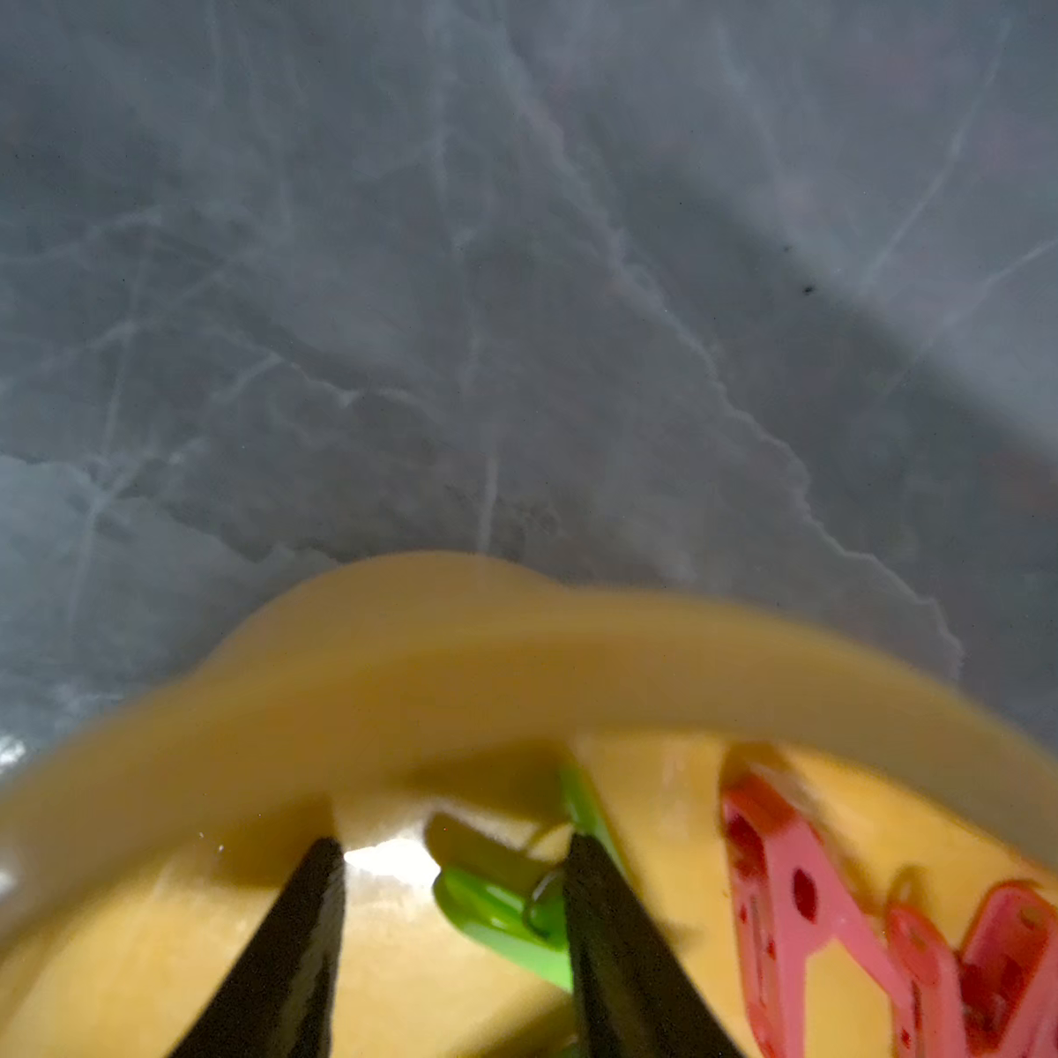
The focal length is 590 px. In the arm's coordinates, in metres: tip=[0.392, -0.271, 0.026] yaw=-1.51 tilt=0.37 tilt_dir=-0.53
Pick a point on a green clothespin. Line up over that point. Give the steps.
Green clothespin: at (512, 920)
Spot straight below the gripper: (464, 865)
Gap right in the image ≈ 0.007 m
Gap up in the image ≈ -0.007 m
Image right, in the arm's axes = (cos(yaw), sin(yaw)) = (cos(-1.51), sin(-1.51)) = (0.061, -0.998)
Image up, in the arm's axes = (-sin(yaw), cos(yaw)) = (0.998, 0.061)
Move = gap right × image right + gap up × image up = 0.007 × (0.061, -0.998) + (-0.007) × (0.998, 0.061) = (-0.007, -0.007) m
Target = tip + move = (0.392, -0.271) + (-0.007, -0.007) = (0.385, -0.278) m
Length of the move = √((-0.007)² + (-0.007)²) = 0.010 m
Lined up to begin with (within 0.02 m)? 0.010 < 0.02, so yes
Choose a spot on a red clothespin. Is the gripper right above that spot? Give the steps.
Red clothespin: at (794, 905)
Spot straight below the gripper: (464, 865)
Gap right in the image ≈ 0.056 m
Gap up in the image ≈ -0.011 m
Image right, in the arm's axes = (cos(yaw), sin(yaw)) = (cos(-1.51), sin(-1.51)) = (0.061, -0.998)
Image up, in the arm's axes = (-sin(yaw), cos(yaw)) = (0.998, 0.061)
Move = gap right × image right + gap up × image up = 0.056 × (0.061, -0.998) + (-0.011) × (0.998, 0.061) = (-0.008, -0.057) m
Target = tip + move = (0.392, -0.271) + (-0.008, -0.057) = (0.384, -0.328) m
Length of the move = √((-0.008)² + (-0.057)²) = 0.058 m
Lined up (within 0.02 m)? 0.058 ≥ 0.02, so no
